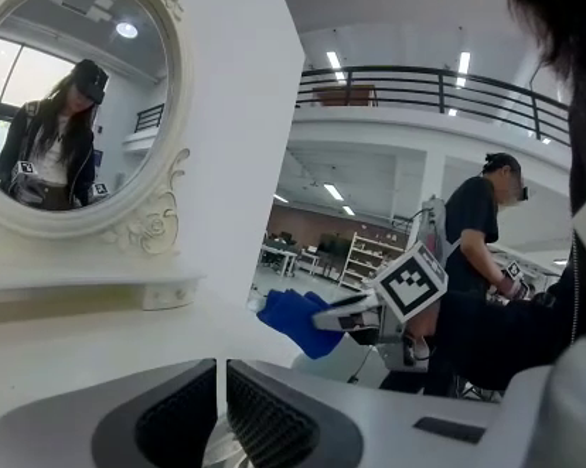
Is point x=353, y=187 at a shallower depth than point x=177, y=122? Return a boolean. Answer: false
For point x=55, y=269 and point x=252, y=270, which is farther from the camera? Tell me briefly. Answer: Point x=252, y=270, by depth.
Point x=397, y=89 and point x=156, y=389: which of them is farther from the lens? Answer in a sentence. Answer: That's point x=397, y=89.
